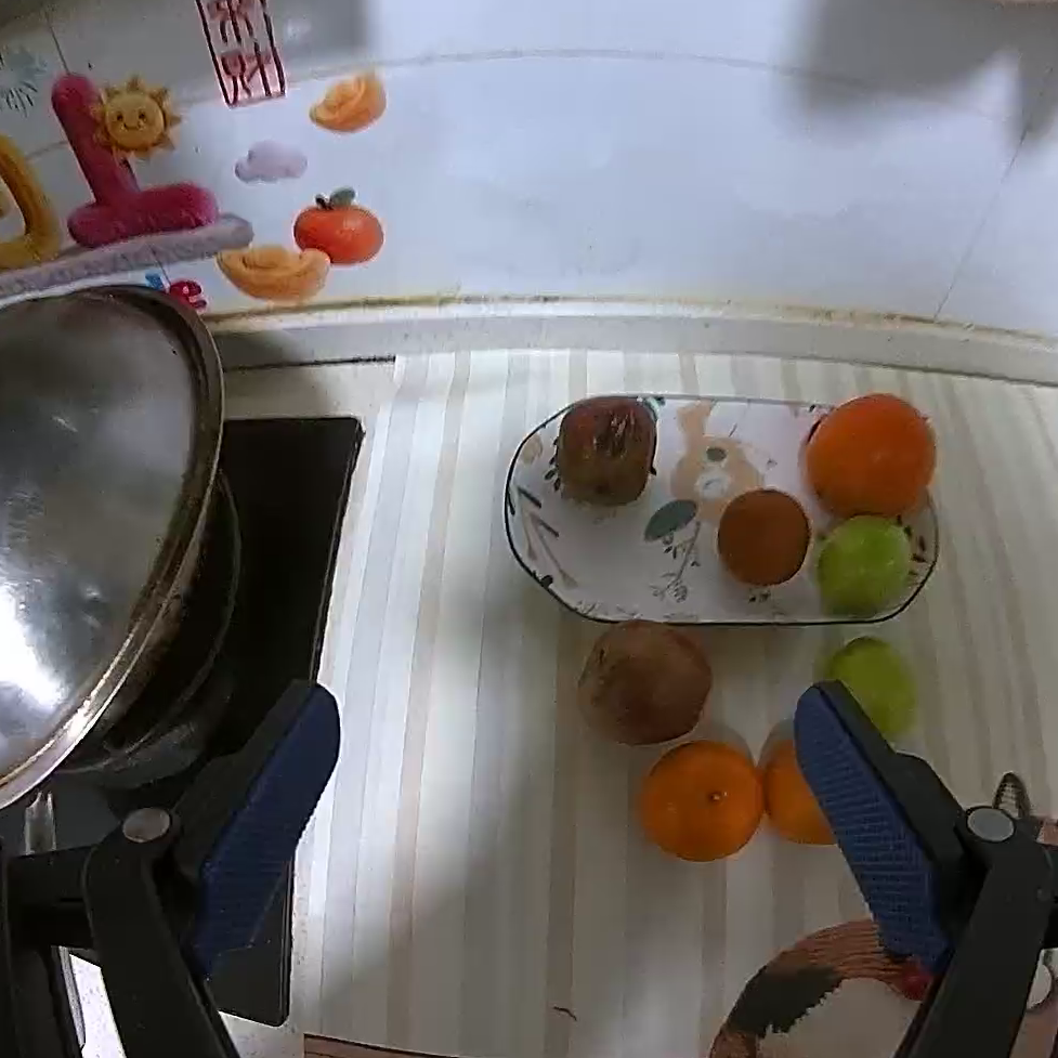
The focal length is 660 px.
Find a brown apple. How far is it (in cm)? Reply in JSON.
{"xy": [643, 682], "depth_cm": 30.5}
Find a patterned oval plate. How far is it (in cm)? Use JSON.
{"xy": [602, 591], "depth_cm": 37.8}
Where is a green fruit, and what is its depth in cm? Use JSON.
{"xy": [872, 686], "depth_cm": 31.2}
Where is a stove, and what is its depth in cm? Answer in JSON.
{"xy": [283, 507], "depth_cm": 41.8}
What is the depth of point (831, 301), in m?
0.45
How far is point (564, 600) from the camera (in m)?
0.36
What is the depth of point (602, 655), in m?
0.32
